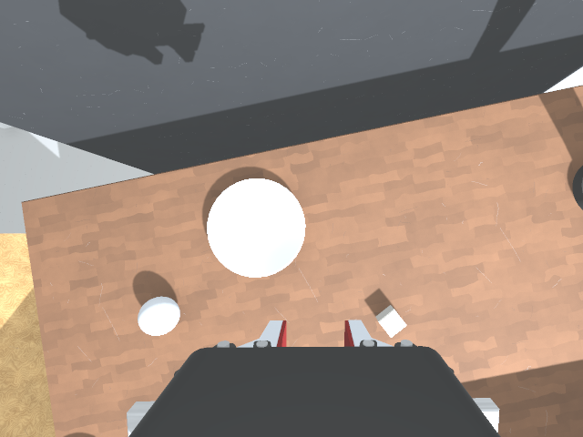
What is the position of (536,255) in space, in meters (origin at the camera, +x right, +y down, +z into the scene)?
(0.362, 0.054, 0.413)

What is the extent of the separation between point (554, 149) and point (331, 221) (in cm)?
35.0

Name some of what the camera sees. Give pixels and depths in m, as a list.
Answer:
- cube (391, 320): 0.411 m
- ball (158, 316): 0.434 m
- plate (256, 228): 0.469 m

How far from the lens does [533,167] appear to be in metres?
0.419

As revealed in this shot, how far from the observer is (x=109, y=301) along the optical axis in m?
0.499

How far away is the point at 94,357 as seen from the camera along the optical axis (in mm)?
498

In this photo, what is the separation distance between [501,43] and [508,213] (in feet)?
1.072

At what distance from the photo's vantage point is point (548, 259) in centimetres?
41.0

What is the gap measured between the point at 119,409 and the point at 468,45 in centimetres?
81.7

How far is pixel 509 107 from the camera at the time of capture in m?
0.428

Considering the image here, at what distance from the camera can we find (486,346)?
1.368ft

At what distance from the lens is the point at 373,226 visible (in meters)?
0.448

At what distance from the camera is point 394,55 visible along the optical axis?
505mm

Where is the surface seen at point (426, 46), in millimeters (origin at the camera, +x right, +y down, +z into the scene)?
(230, -289, 491)

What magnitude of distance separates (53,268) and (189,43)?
0.396 m
